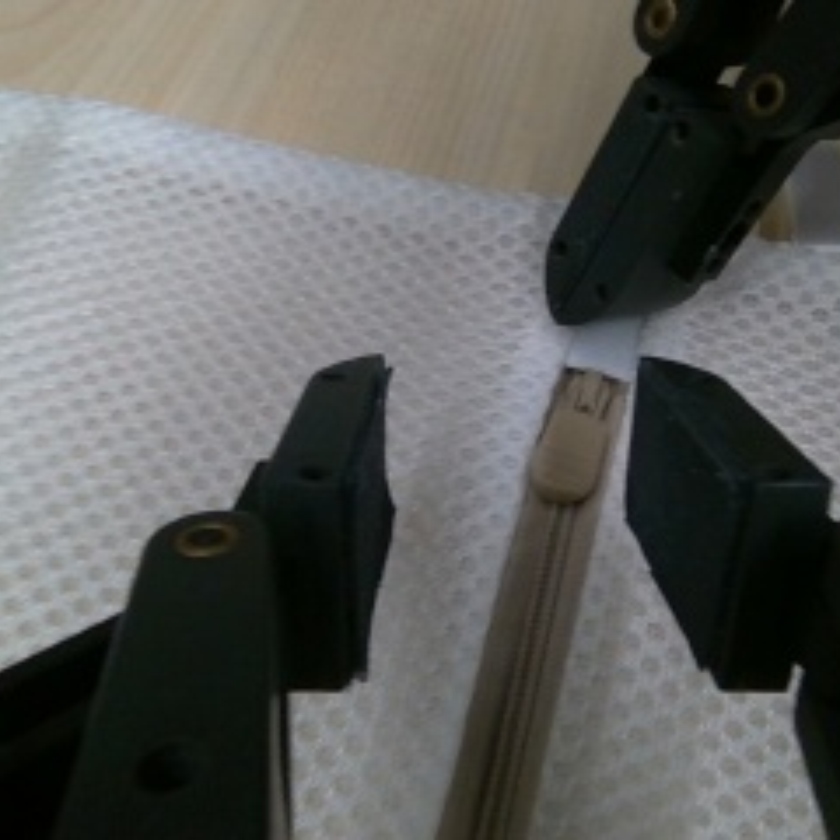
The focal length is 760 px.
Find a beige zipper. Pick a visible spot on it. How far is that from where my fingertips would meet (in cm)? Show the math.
Where the fingertips would meet: pixel (523, 470), depth: about 11.4 cm
Beige zipper: pixel (505, 726), depth: about 11.0 cm
Forward = object depth - fingertip depth = 11.0 - 11.4 = -0.4 cm
Right of the fingertips: about -0.3 cm
Down from the fingertips: about 3.7 cm
Distance = sqrt(forward^2 + right^2 + down^2) = sqrt((-0.4)^2 + (-0.3)^2 + 3.7^2) = 3.7 cm
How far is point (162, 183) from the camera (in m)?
0.148
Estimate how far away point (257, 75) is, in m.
0.164
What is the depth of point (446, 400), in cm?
13.3
